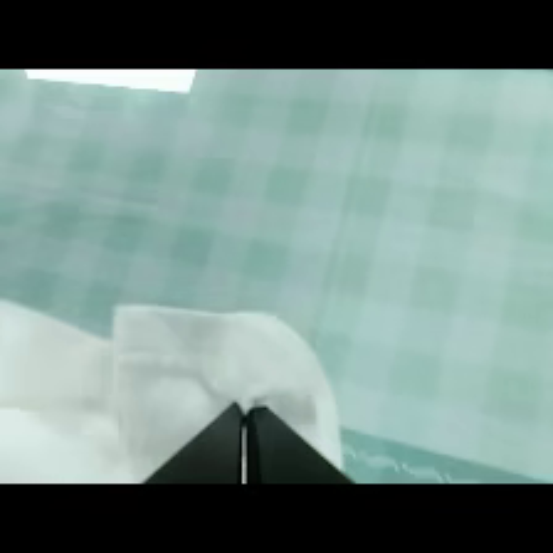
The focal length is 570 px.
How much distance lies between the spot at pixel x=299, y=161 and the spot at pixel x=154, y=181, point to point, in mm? Roughly 160mm.
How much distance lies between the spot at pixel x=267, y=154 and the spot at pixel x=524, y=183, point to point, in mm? Roughly 246mm.
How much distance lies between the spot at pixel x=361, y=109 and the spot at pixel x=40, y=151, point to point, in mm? Roughly 368mm.
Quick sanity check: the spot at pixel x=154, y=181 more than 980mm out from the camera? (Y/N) N.
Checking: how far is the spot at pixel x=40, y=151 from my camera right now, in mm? Roughly 663mm.
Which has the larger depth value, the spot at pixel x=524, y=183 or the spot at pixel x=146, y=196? The spot at pixel x=146, y=196.
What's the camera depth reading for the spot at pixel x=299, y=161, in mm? Roughly 580mm.
